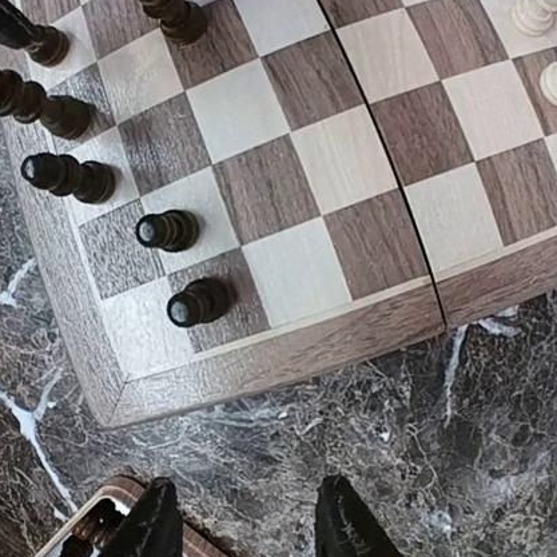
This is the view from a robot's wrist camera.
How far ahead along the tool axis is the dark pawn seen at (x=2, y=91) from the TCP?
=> around 0.072 m
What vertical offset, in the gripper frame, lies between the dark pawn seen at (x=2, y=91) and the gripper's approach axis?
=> up: 0.084 m
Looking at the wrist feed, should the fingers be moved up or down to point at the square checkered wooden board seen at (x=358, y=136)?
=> up
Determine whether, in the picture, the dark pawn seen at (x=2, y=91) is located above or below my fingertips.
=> above
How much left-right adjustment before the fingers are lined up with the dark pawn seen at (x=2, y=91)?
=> left: 0.077 m
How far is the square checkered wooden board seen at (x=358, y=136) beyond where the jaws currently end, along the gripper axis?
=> around 0.090 m
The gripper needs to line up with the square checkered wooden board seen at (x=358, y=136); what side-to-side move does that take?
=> right: 0.037 m
